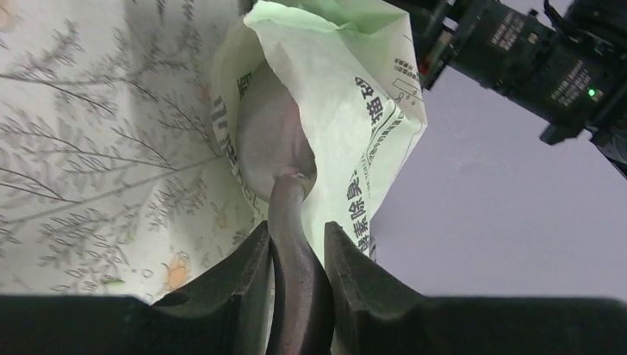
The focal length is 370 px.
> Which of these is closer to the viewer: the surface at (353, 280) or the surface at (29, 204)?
The surface at (353, 280) is nearer.
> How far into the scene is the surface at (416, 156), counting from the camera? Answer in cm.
The depth is 64.2 centimetres.
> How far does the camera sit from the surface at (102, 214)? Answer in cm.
The surface at (102, 214) sits about 14.4 centimetres away.
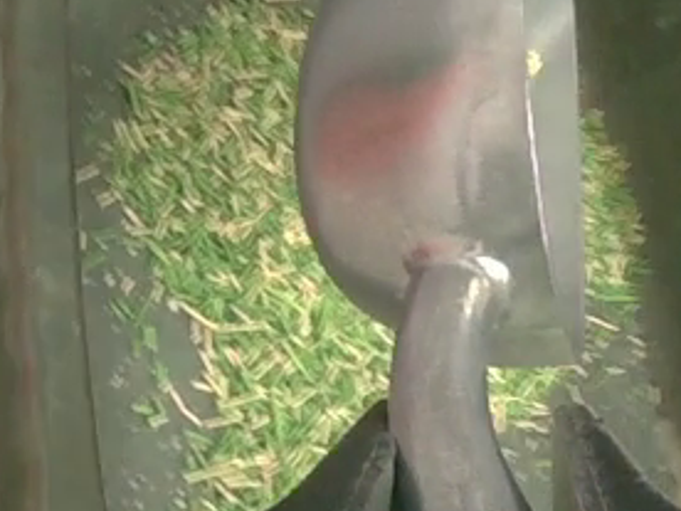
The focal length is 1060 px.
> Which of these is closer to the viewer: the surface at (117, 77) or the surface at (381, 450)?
The surface at (381, 450) is nearer.
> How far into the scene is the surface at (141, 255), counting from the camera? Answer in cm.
The depth is 31.6 centimetres.
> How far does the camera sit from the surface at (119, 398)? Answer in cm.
The surface at (119, 398) sits about 30.1 centimetres away.
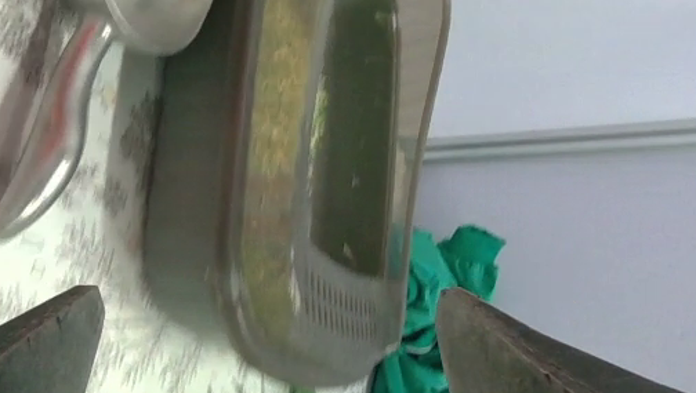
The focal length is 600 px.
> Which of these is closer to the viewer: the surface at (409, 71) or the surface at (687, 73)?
The surface at (409, 71) is nearer.
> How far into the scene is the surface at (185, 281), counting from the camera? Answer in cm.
The depth is 26.1 centimetres.
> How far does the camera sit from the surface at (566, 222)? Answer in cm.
The surface at (566, 222) sits about 82.9 centimetres away.
